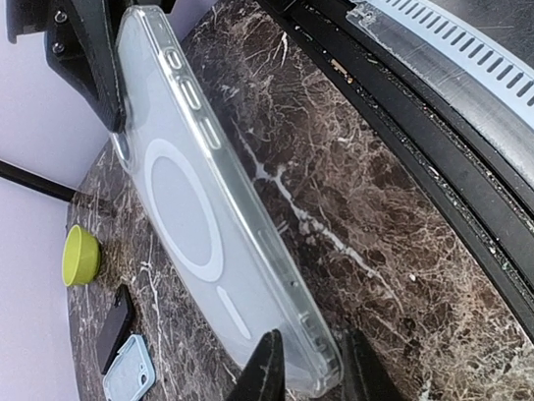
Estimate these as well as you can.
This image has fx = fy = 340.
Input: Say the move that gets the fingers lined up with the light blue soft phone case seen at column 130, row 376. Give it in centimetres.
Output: Left by 24.2 centimetres / down by 31.7 centimetres
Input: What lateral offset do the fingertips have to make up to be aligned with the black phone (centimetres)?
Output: Left by 27.1 centimetres
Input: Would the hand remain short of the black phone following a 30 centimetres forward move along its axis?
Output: No
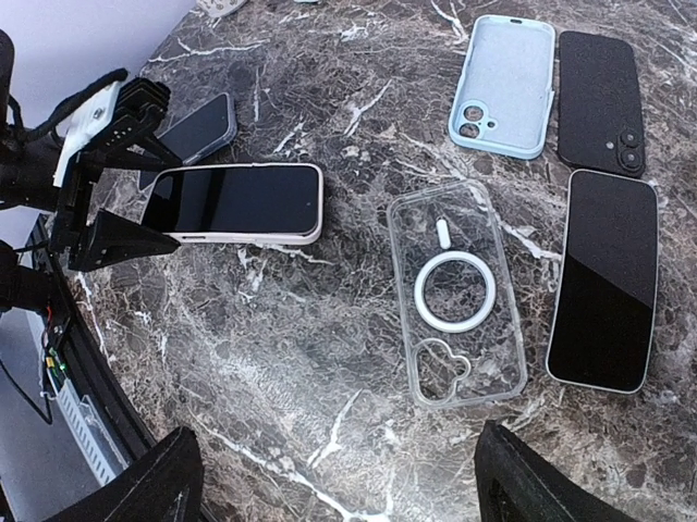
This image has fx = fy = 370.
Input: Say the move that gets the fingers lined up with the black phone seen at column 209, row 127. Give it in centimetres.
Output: Left by 14.2 centimetres / up by 5.9 centimetres
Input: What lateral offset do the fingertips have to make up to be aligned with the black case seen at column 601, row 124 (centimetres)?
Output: Right by 19.8 centimetres
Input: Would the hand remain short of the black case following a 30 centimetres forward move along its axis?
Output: No
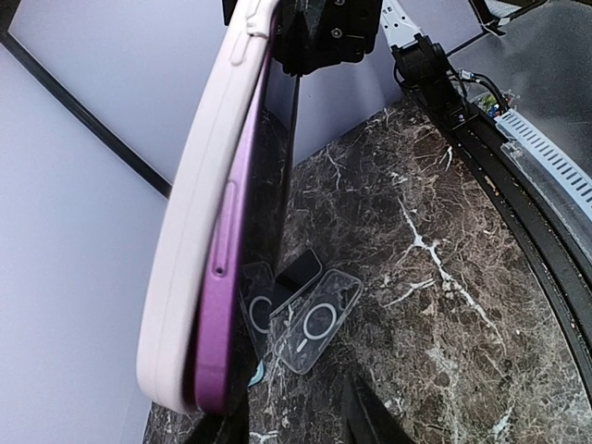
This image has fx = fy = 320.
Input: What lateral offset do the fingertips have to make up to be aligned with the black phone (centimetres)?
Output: Right by 2.3 centimetres
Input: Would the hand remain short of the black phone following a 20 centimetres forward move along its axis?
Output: Yes
